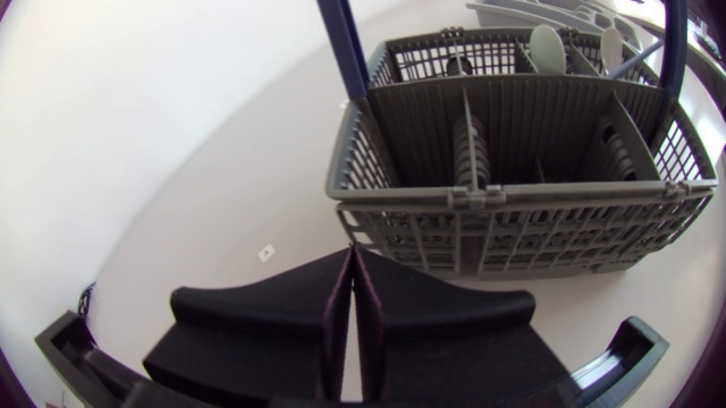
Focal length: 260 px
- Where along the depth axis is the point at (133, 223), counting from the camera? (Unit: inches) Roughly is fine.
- 17 inches
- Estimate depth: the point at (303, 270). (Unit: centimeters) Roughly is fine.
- 7 centimeters
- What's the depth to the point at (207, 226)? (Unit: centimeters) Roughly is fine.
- 31 centimeters
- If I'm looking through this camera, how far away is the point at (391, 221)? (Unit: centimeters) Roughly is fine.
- 11 centimeters
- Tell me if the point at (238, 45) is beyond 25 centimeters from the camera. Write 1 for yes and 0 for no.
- 1
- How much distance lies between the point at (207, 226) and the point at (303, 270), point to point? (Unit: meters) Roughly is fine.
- 0.31 meters
